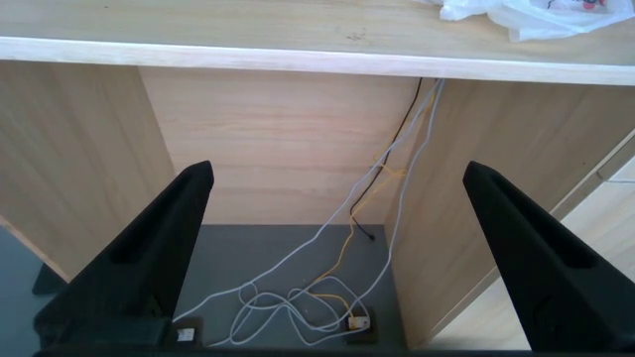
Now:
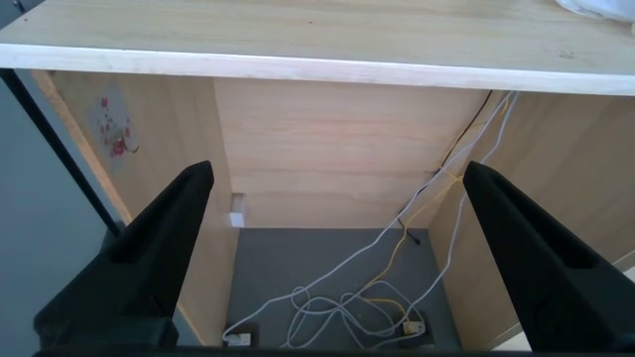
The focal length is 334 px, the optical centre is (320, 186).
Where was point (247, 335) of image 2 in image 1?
[190, 330]
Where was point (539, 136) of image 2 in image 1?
[458, 127]
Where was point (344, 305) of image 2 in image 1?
[291, 301]
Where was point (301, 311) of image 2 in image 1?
[246, 307]
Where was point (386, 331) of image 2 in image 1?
[330, 326]
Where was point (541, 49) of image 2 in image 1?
[291, 25]
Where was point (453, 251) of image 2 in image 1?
[400, 246]
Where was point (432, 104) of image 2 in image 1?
[362, 98]
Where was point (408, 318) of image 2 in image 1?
[351, 313]
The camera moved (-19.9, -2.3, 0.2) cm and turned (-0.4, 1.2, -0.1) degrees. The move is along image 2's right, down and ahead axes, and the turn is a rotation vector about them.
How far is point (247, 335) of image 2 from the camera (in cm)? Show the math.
Same point in image 1: (190, 330)
Lens distortion: small
Corrected for the turn = (190, 330) rotated by (0.4, -1.2, 0.1) degrees = (182, 328)
Parallax in x = 182 - 247 = -65 px
Pixels from centre = 182 - 320 = -138 px
Depth = (focal length × move right - pixels from centre × move ahead) / parallax = (334 × (-19.9) - (-138) × 0.2) / (-65) = (-6646.6 - (-27.6)) / (-65) = -6619 / (-65) = 101.8 cm
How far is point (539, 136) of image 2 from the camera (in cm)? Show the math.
Same point in image 1: (458, 127)
Lens distortion: small
Corrected for the turn = (458, 127) rotated by (0.4, -1.2, 0.1) degrees = (450, 125)
Parallax in x = 450 - 539 = -89 px
Pixels from centre = 450 - 320 = 130 px
Depth = (focal length × move right - pixels from centre × move ahead) / parallax = (334 × (-19.9) - 130 × 0.2) / (-89) = (-6646.6 - 26) / (-89) = -6672.6 / (-89) = 75.0 cm
